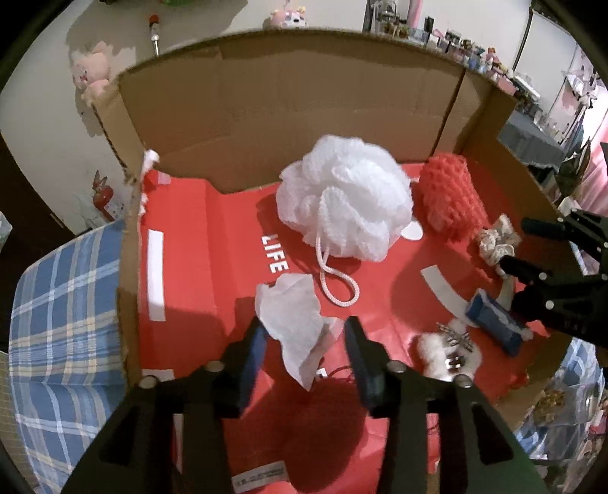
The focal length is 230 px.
Input: Distance, pixel 481,199 to pixel 338,296 (cm)?
Output: 22.7 cm.
Input: Estimate how far from the lens pixel 186,336 is. (Unit: cm)
Output: 11.2 cm.
Input: What is the direct line distance between pixel 186,336 and pixel 380,107 (cm)?
Output: 21.9 cm.
Input: How much distance separates the camera from pixel 478,182 (cm)?
Output: 21.9 cm.
Input: Pixel 478,182 and pixel 303,144: distance (cm)?
Output: 22.3 cm.
Input: what is distance of pixel 481,199 to the camera
(Unit: cm)
Output: 21.7 cm.
Input: Is the camera more than 30 cm away from pixel 380,107? Reply YES or NO.
Output: NO.
